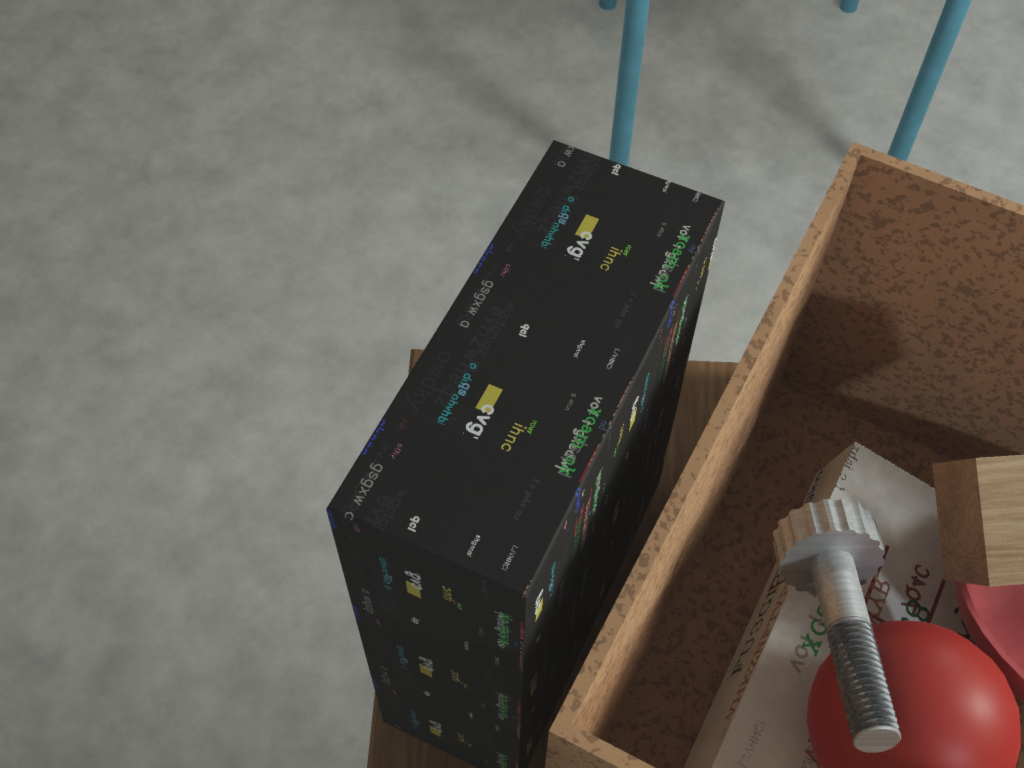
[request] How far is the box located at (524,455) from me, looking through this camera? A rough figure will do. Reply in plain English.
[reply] Looks like 37 centimetres.
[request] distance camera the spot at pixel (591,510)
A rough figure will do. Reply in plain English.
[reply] It's roughly 40 centimetres from the lens.
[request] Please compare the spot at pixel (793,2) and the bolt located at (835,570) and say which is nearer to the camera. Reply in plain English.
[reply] The bolt located at (835,570).
